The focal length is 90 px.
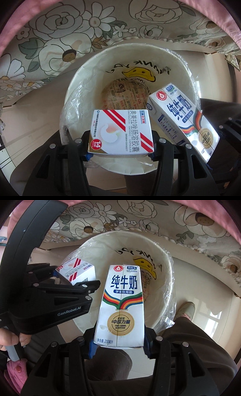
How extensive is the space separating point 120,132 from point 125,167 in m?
0.14

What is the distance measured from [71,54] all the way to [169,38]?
0.600ft

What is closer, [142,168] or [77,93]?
[77,93]

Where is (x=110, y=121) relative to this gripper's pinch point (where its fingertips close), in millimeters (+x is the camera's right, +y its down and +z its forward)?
(-10, -14, -43)

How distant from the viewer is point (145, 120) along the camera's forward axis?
0.287 feet

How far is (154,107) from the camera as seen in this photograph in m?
0.12

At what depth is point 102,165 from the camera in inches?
5.45

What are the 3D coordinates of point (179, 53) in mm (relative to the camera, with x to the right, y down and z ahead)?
(349, -279, 422)

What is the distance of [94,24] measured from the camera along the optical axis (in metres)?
0.09

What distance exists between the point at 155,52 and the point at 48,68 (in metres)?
0.18

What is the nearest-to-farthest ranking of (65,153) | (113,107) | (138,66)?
(65,153), (138,66), (113,107)

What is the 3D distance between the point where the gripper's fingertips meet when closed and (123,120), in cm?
4.5

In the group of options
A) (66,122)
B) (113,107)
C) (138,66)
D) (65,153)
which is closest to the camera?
(65,153)

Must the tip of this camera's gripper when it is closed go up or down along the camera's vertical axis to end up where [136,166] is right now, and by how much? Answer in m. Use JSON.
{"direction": "down", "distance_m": 0.108}

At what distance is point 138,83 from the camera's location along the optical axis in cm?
34.9

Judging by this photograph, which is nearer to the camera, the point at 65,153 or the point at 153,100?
the point at 65,153

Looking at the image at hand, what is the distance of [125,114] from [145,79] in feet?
0.74

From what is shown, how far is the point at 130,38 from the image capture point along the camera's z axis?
0.462ft

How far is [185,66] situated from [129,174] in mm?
234

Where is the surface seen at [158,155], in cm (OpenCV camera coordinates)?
(3.2, 4.7, 6.4)

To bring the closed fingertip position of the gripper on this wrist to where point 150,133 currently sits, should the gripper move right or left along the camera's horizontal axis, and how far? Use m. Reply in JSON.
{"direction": "right", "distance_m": 0.027}

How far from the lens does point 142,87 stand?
358 millimetres

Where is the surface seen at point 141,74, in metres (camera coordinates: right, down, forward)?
(0.058, -0.077, 0.266)

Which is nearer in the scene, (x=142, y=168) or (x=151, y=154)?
(x=151, y=154)

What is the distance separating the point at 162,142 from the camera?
74mm

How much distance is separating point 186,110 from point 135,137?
0.261 feet

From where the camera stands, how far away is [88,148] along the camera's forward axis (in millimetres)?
71
